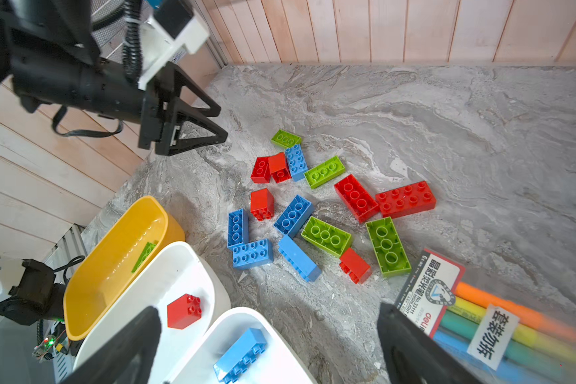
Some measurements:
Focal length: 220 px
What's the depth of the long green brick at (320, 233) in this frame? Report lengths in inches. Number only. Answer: 12.7
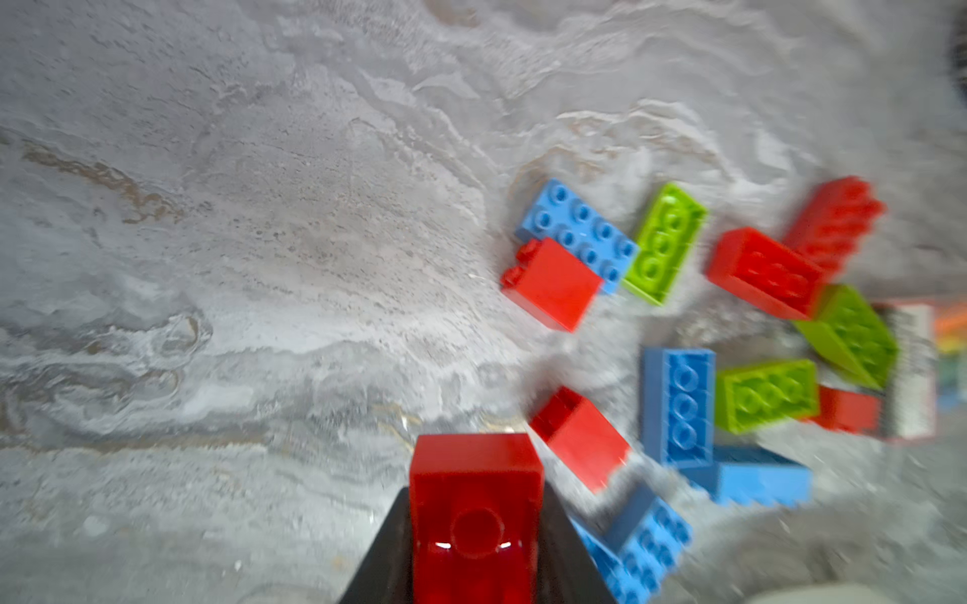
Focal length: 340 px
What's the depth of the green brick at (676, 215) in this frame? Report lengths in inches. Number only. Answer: 8.2
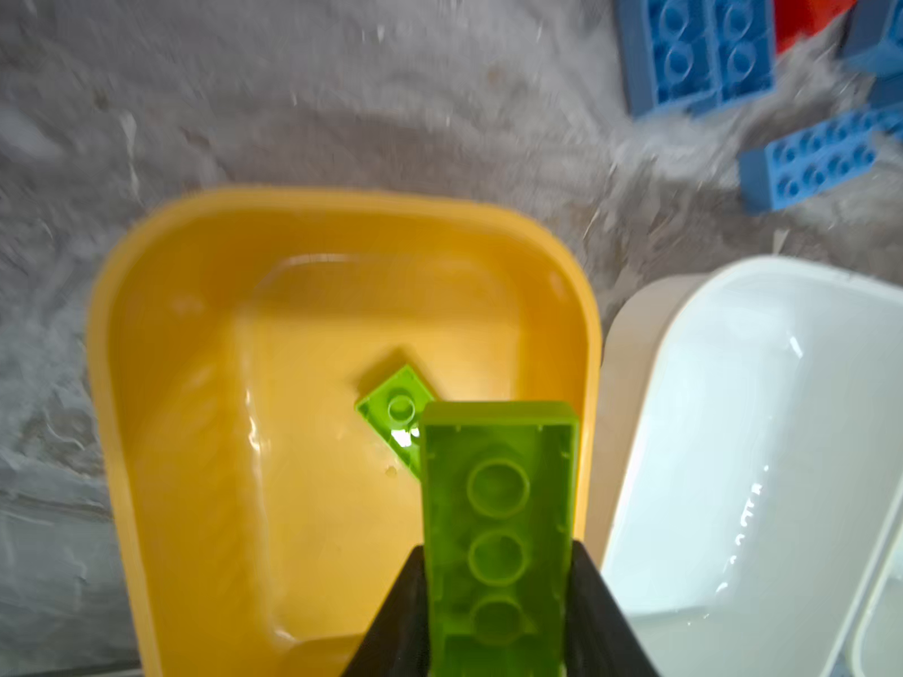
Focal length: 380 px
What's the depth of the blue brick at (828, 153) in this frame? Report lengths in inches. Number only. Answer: 7.8
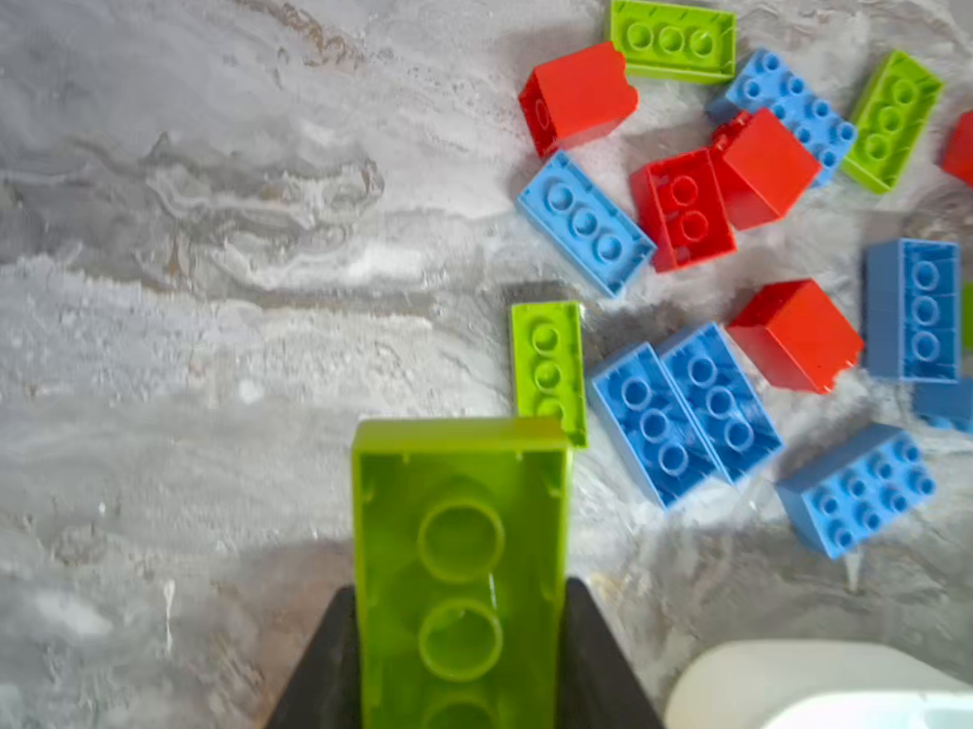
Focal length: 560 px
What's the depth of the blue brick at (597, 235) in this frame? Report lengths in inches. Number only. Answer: 10.5
